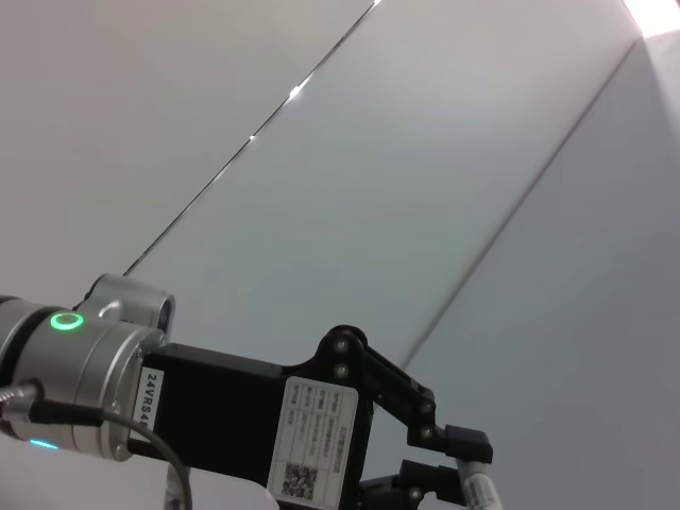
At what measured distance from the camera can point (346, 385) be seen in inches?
10.62

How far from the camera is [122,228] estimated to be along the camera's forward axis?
0.71 meters

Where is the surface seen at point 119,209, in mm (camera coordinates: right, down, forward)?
(-250, -52, 711)

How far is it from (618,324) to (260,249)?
412 mm

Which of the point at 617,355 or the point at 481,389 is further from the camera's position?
the point at 481,389

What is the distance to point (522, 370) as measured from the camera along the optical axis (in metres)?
0.73

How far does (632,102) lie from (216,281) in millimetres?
639

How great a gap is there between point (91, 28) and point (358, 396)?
59.1 cm

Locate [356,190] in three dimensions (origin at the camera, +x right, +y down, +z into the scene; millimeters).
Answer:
(12, -86, 831)

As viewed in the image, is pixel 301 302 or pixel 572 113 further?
pixel 572 113

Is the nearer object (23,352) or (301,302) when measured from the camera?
(23,352)

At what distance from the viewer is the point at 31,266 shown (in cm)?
67.3

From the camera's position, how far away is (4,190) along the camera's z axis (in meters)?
0.66

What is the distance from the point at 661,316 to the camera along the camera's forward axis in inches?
26.01

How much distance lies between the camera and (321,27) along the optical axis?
0.80 meters

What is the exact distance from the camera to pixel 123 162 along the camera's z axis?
0.71 metres

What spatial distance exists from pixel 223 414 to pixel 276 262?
52.3 cm

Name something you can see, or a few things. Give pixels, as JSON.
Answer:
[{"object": "pen", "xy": [480, 494]}]
